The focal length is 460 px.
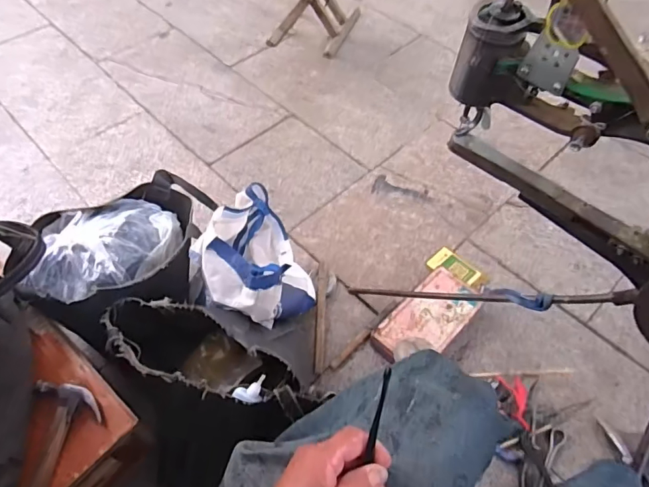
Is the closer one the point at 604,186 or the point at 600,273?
the point at 600,273

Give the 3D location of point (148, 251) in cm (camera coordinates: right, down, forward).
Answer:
(-28.2, 1.3, 72.5)

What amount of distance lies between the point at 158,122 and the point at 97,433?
0.826 metres

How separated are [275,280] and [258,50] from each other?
938 mm

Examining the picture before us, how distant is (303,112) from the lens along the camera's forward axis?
1242 mm

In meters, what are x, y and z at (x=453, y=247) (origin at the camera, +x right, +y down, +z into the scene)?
(0.280, 0.009, 1.030)

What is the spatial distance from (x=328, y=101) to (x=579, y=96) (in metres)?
0.874

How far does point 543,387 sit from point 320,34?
111.7cm

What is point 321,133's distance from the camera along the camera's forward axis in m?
1.203

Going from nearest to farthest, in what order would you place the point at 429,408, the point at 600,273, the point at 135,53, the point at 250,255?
the point at 429,408 → the point at 250,255 → the point at 600,273 → the point at 135,53

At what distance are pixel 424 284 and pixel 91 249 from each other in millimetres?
613

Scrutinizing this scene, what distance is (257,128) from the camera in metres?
1.213

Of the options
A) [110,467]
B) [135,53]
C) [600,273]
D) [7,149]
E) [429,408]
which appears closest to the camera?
[429,408]

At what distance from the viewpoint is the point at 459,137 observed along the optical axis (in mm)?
596

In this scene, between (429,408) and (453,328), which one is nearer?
(429,408)

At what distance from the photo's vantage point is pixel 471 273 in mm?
988

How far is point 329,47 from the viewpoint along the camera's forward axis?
137.3cm

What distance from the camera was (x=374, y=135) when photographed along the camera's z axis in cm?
120.7

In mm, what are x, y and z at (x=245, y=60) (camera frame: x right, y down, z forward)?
(-233, -538, 1343)

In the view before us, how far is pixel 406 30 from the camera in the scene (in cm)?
144.7

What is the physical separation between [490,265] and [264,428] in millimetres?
613

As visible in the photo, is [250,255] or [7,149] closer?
[250,255]

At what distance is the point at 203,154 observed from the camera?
45.06 inches
